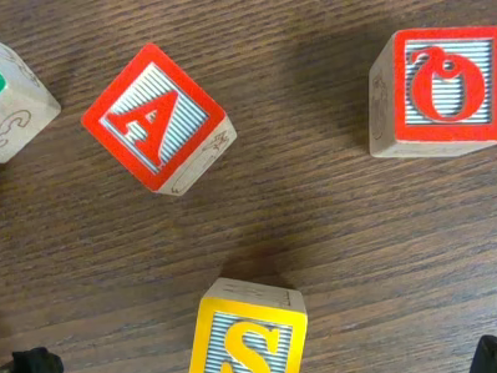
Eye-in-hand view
To stack the yellow-bordered cube seen at (x=250, y=313) on top of the red-lettered cube seen at (x=155, y=119), which way across the picture must the yellow-bordered cube seen at (x=250, y=313) be moved, left or right?
left
For someone facing the camera, would it be right to tell them the red-lettered cube seen at (x=155, y=119) is on their right compared to the yellow-bordered cube seen at (x=250, y=313)?
yes
